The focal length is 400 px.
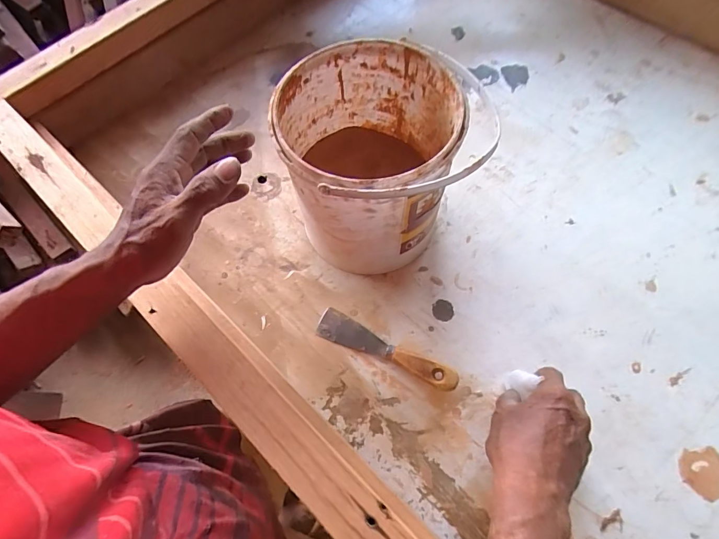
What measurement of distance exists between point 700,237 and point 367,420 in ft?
1.560

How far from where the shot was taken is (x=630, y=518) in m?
0.393

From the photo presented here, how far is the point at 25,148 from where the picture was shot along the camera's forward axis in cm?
48.0

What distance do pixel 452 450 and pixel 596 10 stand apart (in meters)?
0.747

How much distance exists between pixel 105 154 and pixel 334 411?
505 mm

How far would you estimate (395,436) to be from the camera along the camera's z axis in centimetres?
43.2

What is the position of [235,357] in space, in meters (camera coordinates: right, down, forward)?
(-0.115, 0.081, 0.373)

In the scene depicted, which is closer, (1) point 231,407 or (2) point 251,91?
(1) point 231,407

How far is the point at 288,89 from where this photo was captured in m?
0.394

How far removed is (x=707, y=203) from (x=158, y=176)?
652 millimetres

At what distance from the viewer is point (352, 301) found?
19.54 inches

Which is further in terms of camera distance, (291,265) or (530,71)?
(530,71)

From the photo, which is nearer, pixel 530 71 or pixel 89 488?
pixel 89 488

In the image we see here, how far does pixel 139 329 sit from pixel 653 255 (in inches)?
55.34

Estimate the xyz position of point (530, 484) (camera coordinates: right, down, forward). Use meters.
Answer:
(0.125, 0.158, 0.295)

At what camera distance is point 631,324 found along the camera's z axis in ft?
1.534

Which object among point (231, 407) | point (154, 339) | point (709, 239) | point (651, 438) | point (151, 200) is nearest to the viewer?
point (151, 200)

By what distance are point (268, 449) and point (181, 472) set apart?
0.416 ft

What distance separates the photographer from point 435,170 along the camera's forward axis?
1.120 feet

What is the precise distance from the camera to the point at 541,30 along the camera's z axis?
68.0 centimetres

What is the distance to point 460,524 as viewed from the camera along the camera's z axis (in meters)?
0.400

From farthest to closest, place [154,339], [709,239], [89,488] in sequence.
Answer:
[154,339] > [709,239] > [89,488]

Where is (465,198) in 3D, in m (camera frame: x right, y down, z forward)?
(0.147, -0.099, 0.556)
